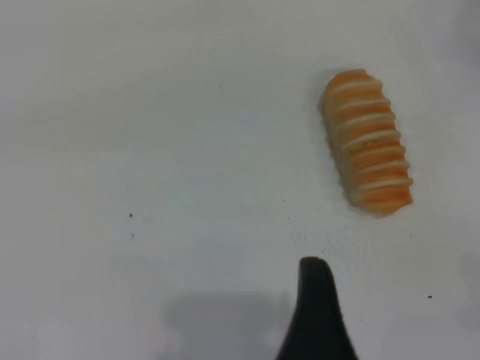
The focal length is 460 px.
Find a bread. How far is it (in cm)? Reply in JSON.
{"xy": [367, 142], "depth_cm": 43.2}
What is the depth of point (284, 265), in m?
0.444
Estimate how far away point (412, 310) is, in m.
0.434
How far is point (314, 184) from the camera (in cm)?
46.4
